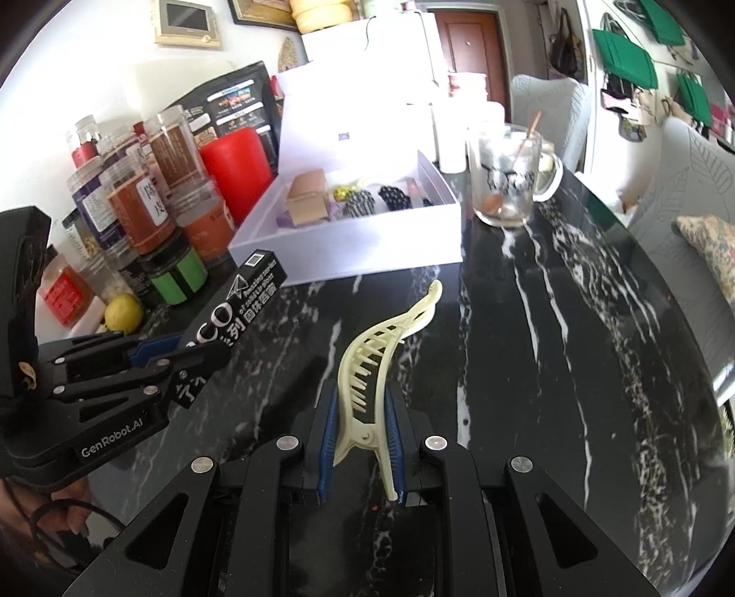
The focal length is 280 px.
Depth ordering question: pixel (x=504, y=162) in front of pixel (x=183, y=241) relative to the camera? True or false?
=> true
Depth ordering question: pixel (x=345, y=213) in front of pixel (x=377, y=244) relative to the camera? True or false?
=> false
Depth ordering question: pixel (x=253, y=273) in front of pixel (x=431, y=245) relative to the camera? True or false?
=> true
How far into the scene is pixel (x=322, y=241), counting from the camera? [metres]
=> 0.25 metres
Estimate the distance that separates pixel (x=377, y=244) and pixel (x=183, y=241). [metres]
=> 0.23 metres
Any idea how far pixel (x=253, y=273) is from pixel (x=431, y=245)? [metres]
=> 0.16 metres
